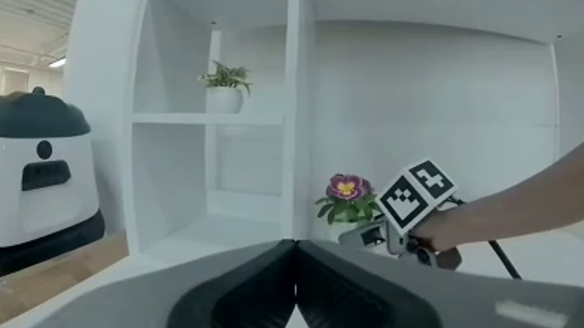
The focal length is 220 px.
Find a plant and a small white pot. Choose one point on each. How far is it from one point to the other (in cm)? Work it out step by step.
Plant: pixel (349, 199), depth ~ 40.2 cm
Small white pot: pixel (219, 99), depth ~ 34.2 cm
Gap in the image plane ~ 28.2 cm
Depth gap = 40.2 - 34.2 = 6.0 cm
Straight-line distance = sqrt(gap in the image plane**2 + depth gap**2) = sqrt(28.2**2 + 6.0**2) = 28.8 cm
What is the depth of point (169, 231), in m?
0.410
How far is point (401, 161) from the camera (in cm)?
52.0
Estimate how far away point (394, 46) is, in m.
0.518
